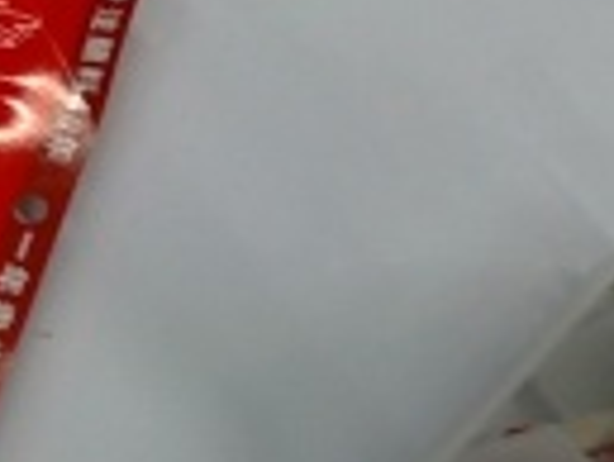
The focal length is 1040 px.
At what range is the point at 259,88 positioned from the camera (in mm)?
301

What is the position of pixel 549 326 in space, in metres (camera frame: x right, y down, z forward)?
(0.068, 0.026, 0.306)

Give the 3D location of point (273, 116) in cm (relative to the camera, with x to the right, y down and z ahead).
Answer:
(-1.0, -3.3, 29.9)

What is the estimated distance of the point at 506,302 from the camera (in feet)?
1.01

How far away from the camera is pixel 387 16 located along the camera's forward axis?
0.33 m

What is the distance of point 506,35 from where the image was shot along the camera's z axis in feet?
1.13

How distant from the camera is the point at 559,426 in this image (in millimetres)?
232

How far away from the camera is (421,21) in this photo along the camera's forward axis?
1.093 feet

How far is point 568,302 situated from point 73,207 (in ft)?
0.48

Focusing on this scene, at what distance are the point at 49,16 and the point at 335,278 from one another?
10.6 centimetres

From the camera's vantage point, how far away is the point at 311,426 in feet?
0.89

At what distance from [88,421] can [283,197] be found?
0.274ft

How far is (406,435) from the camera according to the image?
0.28 m

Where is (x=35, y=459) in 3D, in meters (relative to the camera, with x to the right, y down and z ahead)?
(-0.064, 0.053, 0.240)

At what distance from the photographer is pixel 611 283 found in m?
0.30
